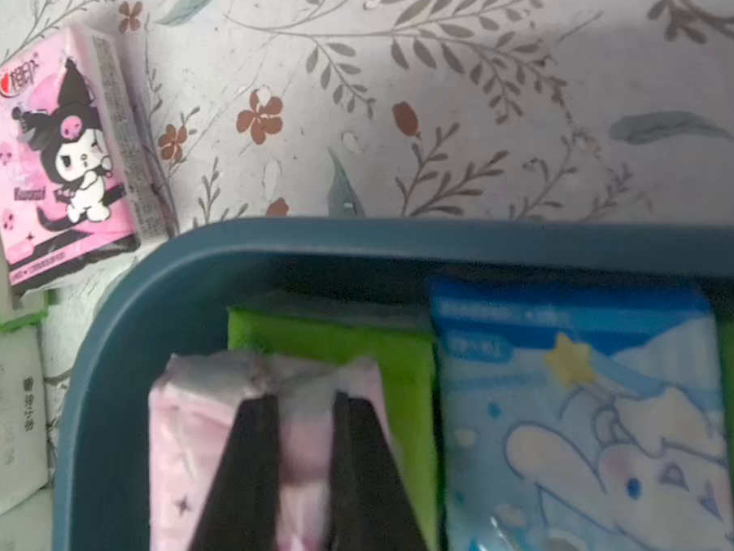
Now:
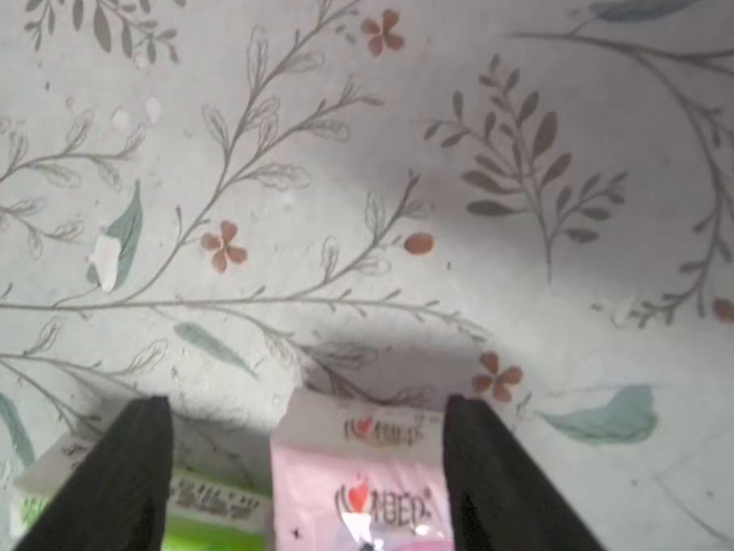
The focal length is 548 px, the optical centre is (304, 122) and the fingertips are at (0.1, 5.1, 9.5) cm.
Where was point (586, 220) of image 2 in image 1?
out of view
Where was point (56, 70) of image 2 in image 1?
out of view
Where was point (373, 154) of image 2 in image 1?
out of view
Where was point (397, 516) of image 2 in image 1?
[32, 85]
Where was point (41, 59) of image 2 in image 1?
out of view
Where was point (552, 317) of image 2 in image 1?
out of view
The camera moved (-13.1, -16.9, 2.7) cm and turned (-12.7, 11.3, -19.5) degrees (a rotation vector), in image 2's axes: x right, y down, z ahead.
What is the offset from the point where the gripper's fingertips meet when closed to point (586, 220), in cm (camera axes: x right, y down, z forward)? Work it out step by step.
Same point in image 1: out of view, so can't triangulate
Depth ≈ 14.3 cm
Right of the camera ≈ 7.4 cm
Down from the camera ≈ 2.4 cm
Offset = (right, down, depth) − fingertips = (7.4, 2.4, 14.3) − (0.1, 5.1, 9.5) = (7.3, -2.7, 4.8) cm
Between the fingers? no
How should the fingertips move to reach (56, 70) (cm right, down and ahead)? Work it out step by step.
Same point in image 1: out of view, so can't triangulate
Depth ≈ 18.0 cm
Right of the camera = (x − centre x) × depth ÷ focal length = (56 − 304) × 18.0 ÷ 548 = -8.1 cm
Down from the camera = (y − centre y) × depth ÷ focal length = (70 − 122) × 18.0 ÷ 548 = -1.7 cm
Offset = (right, down, depth) − fingertips = (-8.1, -1.7, 18.0) − (0.1, 5.1, 9.5) = (-8.2, -6.8, 8.5) cm
Between the fingers? no
